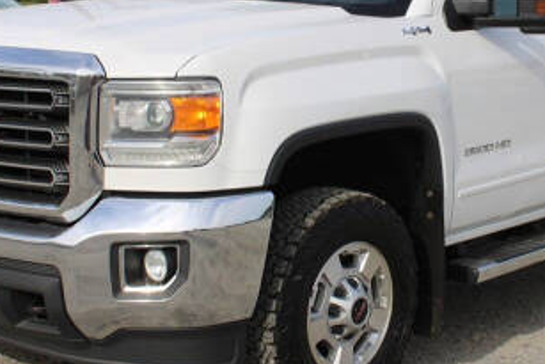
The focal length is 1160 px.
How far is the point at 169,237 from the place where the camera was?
3.68 m

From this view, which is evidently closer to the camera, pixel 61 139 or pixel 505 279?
pixel 61 139

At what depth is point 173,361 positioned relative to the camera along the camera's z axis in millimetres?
3875

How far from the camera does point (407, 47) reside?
444 cm

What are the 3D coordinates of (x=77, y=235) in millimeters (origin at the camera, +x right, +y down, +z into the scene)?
(-618, 167, 3765)

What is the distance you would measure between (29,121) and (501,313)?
2.76m

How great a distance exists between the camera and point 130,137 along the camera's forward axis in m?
3.78

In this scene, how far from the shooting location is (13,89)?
3.93m

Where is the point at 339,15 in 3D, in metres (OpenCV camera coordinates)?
(0.26, -0.64, 4.42)

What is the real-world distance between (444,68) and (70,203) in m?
1.61

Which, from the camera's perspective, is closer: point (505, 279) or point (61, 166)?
point (61, 166)

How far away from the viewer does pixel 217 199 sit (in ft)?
12.4

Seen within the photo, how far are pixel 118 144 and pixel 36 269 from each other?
480 millimetres

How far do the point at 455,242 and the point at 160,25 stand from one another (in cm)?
158

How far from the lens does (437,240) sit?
4631mm

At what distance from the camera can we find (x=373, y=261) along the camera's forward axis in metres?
4.34

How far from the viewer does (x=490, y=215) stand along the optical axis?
16.4 ft

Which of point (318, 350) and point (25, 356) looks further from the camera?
point (25, 356)

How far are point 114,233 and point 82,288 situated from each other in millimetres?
208

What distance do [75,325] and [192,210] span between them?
55 centimetres

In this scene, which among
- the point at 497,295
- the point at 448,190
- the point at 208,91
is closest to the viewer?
the point at 208,91

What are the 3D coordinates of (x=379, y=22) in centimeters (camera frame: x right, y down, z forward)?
(41, -61, 441)

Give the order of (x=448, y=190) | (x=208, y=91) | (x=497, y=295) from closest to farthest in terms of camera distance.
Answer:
(x=208, y=91)
(x=448, y=190)
(x=497, y=295)
